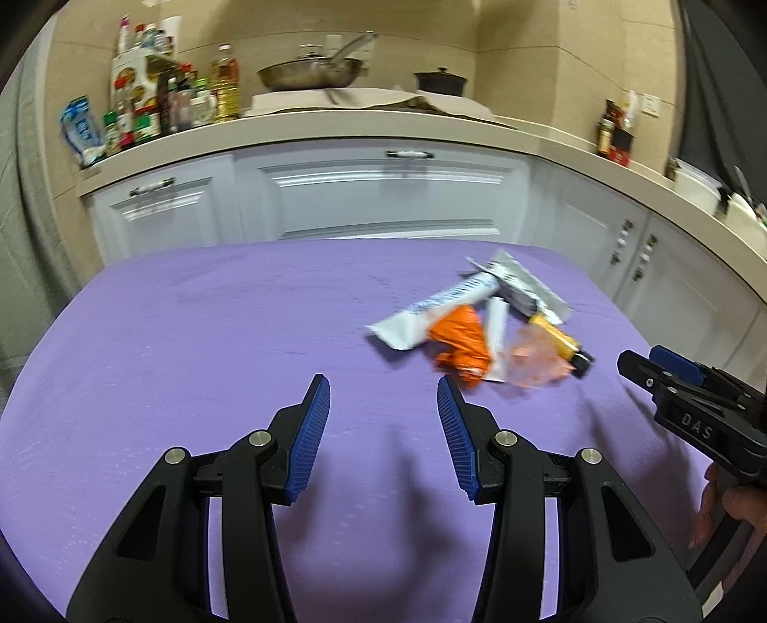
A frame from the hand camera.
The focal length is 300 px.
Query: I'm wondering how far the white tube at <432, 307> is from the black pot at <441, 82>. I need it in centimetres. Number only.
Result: 90.7
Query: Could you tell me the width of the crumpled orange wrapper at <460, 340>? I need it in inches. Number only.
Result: 1.5
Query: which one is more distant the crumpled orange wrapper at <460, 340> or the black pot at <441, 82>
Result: black pot
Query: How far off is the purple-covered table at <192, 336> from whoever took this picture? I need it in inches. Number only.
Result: 9.2
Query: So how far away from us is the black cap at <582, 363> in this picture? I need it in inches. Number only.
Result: 8.3
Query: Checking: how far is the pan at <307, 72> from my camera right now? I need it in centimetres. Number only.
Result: 57.9
